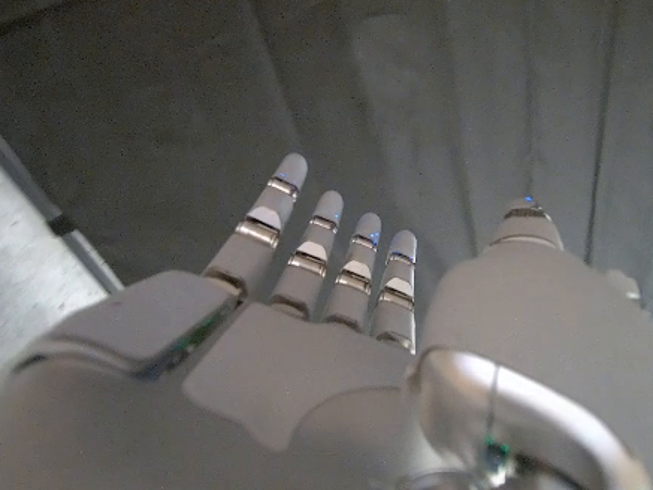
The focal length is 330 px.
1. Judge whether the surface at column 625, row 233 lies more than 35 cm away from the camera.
Yep
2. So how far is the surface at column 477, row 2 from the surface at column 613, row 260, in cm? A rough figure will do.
~41 cm
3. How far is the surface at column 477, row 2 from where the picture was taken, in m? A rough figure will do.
~0.34 m
